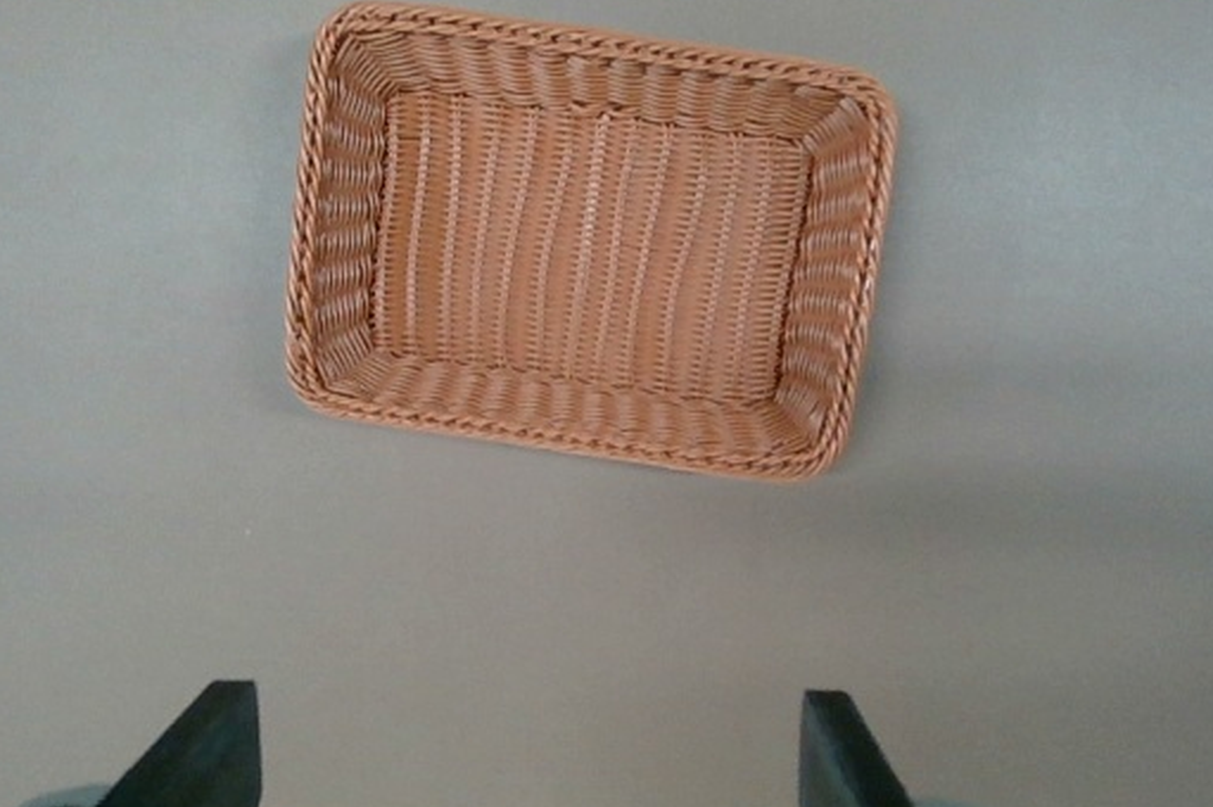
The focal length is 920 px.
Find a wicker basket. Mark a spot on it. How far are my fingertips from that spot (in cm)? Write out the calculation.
Where the fingertips would meet: at (531, 740), depth: about 16.4 cm
Wicker basket: at (585, 240), depth: about 60.1 cm
Forward = object depth - fingertip depth = 60.1 - 16.4 = 43.7 cm
Right of the fingertips: about 0.8 cm
Down from the fingertips: about -16.1 cm
Distance = sqrt(forward^2 + right^2 + down^2) = sqrt(43.7^2 + 0.8^2 + (-16.1)^2) = 46.6 cm
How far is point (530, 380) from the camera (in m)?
0.614
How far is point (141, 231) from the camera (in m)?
0.610
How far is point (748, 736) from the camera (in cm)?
64.6
